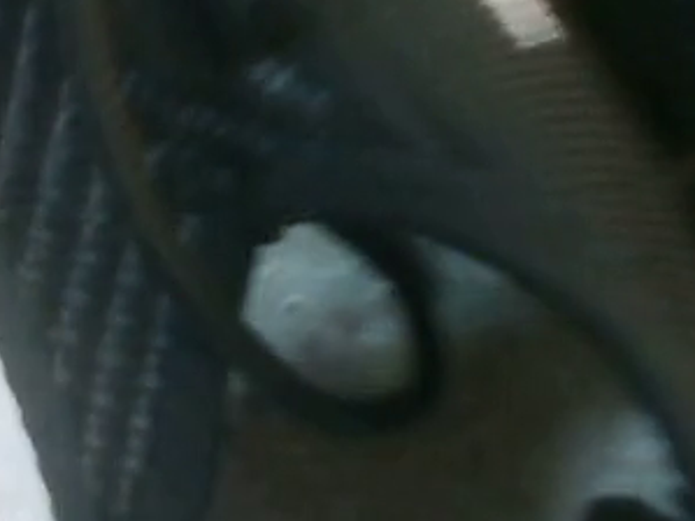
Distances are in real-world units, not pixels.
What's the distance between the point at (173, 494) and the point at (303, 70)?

About 0.042 m.

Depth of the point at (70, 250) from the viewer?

About 0.125 m.

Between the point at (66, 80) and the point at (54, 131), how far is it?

About 0.005 m.

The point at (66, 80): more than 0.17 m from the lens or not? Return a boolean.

False

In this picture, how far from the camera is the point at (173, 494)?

About 0.127 m.

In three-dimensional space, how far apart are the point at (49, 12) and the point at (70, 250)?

About 0.023 m.

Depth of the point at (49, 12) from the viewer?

About 0.132 m.

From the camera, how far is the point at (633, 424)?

About 0.139 m.

